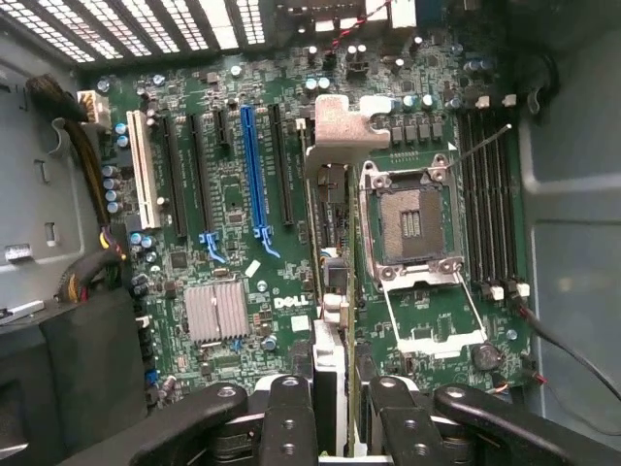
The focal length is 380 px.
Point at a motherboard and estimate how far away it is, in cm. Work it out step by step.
Position in the image: (245, 256)
Opposite edges: (128, 233), (521, 206)
Span in the image = sqrt((521 - 128)^2 + (233 - 206)^2) = 394 px
Real span: about 30.7 cm
Depth = focal length * real span / span in the image = 380 * 30.7 / 394 = 29.6 cm
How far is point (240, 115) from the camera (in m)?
0.285
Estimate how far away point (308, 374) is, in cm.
12.1
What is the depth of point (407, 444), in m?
0.076
